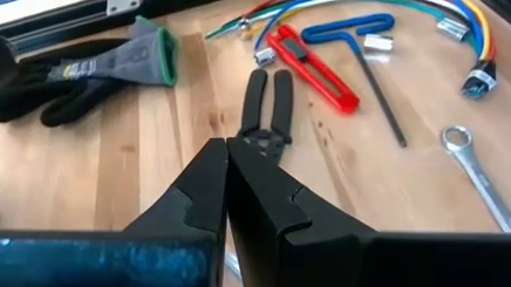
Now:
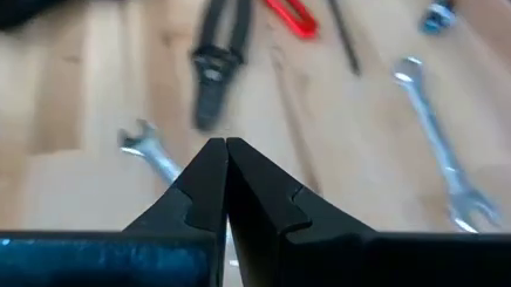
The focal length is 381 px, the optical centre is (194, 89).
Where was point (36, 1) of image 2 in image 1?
[93, 96]
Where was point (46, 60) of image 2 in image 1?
[103, 151]
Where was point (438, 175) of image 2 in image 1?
hidden
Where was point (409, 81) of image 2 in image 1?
[460, 150]
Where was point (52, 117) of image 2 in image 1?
[111, 206]
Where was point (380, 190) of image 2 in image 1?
hidden
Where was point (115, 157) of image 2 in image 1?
hidden
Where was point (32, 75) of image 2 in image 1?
[91, 166]
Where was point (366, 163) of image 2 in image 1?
hidden
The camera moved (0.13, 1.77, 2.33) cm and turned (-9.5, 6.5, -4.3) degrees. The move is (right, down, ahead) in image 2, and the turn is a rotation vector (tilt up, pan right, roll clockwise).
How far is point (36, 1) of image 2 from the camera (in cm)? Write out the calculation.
Same point in image 1: (93, 96)
Lens distortion: small
Without the rotation = (93, 96) rotated by (9.5, -6.5, 4.3) degrees = (46, 22)
Disparity in y = 22 - 1 = 21 px
Pixels from centre = 22 - 89 = -67 px
Depth = (focal length × move down - pixels from centre × move ahead) / disparity = (381 × 1.77 - (-67) × 2.33) / 21 = (674.37 - (-156.11)) / 21 = 830.48 / 21 = 39.5 cm
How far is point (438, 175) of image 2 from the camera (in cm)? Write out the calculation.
Same point in image 1: hidden, so can't triangulate
Depth ≈ 26.3 cm
